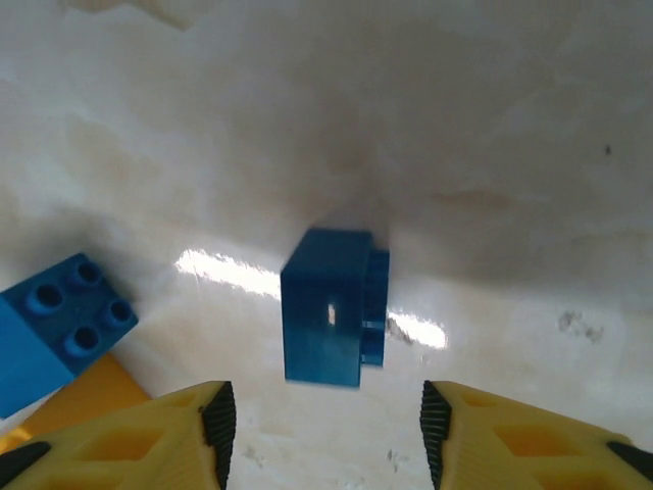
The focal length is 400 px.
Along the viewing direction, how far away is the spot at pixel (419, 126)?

approx. 10.4cm

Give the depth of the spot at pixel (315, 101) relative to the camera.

approx. 10.6cm

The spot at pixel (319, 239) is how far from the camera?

approx. 11.1cm

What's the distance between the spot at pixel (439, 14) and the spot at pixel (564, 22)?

approx. 2.8cm

